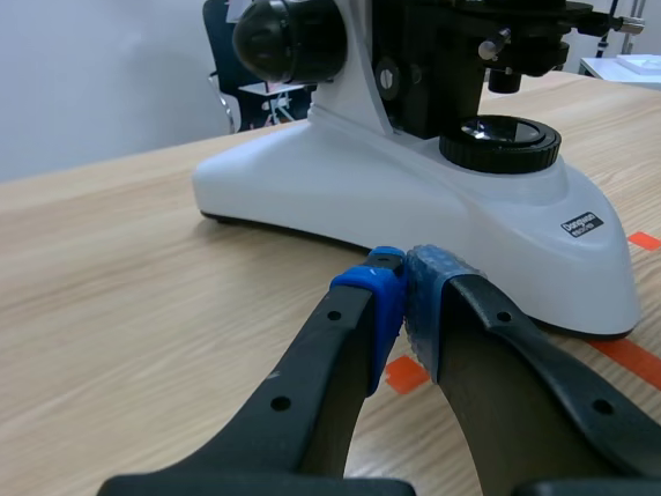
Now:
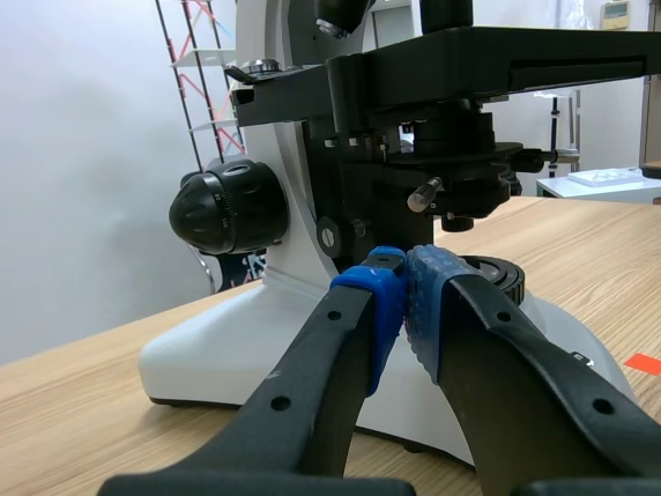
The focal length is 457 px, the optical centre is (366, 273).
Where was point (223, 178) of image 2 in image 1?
[289, 4]
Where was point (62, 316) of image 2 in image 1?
[82, 139]
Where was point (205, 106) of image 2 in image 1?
out of view
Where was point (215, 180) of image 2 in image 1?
[281, 5]
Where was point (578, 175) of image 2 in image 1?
[628, 58]
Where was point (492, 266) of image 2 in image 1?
[532, 127]
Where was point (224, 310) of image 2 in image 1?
[273, 140]
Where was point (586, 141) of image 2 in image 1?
[648, 19]
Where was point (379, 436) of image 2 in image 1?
hidden
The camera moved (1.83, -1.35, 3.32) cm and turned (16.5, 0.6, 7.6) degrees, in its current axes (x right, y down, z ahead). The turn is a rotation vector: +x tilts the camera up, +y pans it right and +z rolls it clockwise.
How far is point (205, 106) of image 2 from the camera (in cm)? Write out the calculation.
Match in image 1: out of view, so can't triangulate
Depth ~ 138.0 cm
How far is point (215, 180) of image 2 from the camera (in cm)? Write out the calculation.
Match in image 1: (281, 5)
Lens distortion: small
Without the rotation = (281, 5) rotated by (-16.5, -0.6, -7.6) degrees = (263, 171)
Disparity in x = 263 - 215 = 48 px
Pixels from centre = 263 - 366 = -103 px
Depth = (focal length * move right - pixels from centre * move ahead) / disparity = (457 * 1.83 - (-103) * 3.32) / 48 = (836.31 - (-341.96)) / 48 = 1178.27 / 48 = 24.5 cm
